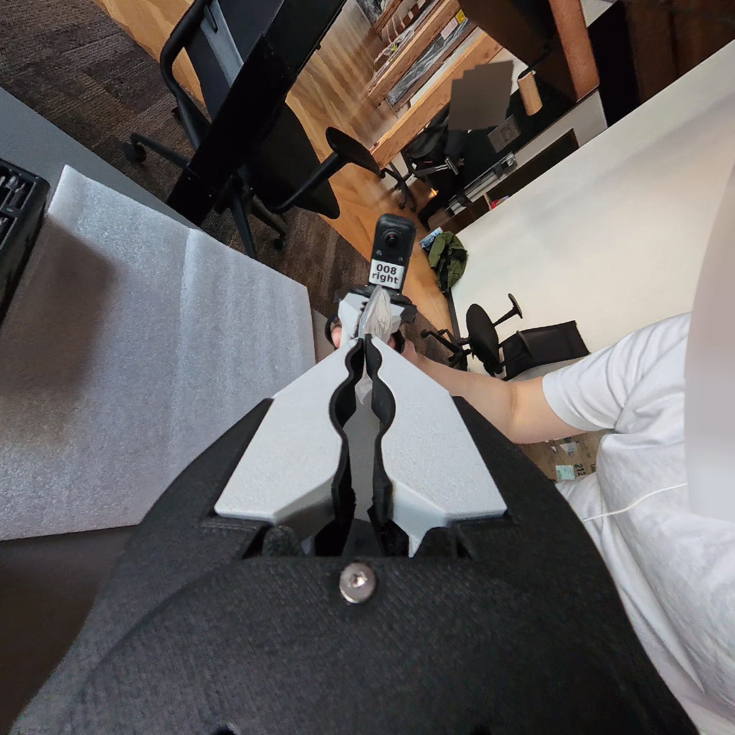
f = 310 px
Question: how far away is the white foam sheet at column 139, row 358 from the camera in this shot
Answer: 26.6 cm.

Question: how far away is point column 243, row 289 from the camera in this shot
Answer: 38.2 cm.

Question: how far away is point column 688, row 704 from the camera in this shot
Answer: 29.6 cm.

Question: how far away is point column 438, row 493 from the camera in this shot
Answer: 6.8 cm.

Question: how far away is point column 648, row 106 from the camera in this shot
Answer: 284.0 cm.

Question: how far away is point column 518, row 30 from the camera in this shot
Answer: 52.9 cm.

